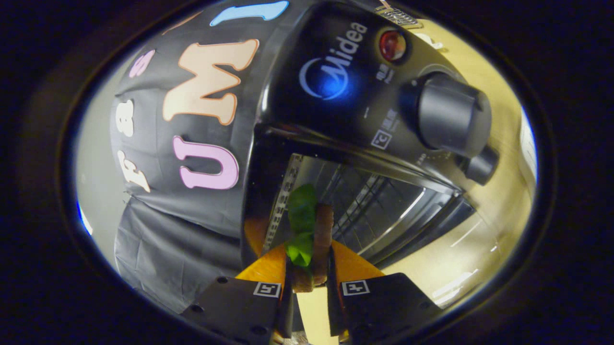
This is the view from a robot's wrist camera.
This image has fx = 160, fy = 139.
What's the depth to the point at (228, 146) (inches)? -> 21.1 inches
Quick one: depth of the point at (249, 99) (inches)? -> 17.1 inches
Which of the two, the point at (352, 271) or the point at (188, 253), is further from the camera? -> the point at (188, 253)
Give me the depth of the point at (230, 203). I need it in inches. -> 28.4 inches
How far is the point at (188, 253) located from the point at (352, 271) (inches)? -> 38.5 inches
